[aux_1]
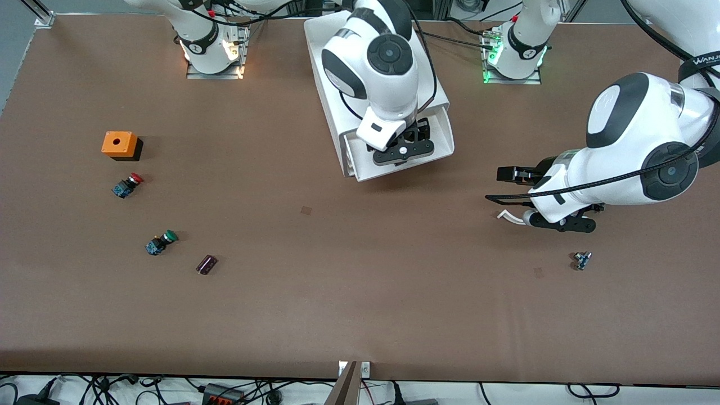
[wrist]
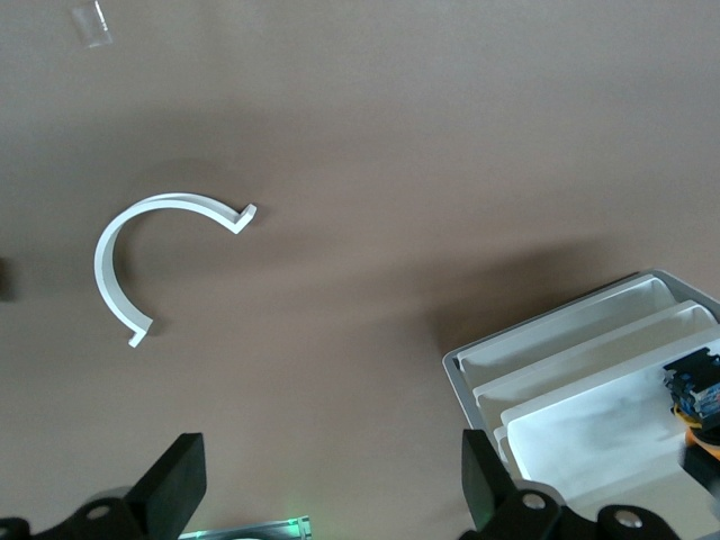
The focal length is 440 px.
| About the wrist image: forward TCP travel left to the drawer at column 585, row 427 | 9.5 in. |
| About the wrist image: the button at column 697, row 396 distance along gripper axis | 8.7 in. |
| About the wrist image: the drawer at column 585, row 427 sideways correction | 8.7 in to the right. |
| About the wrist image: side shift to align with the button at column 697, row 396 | 12.2 in to the right. |
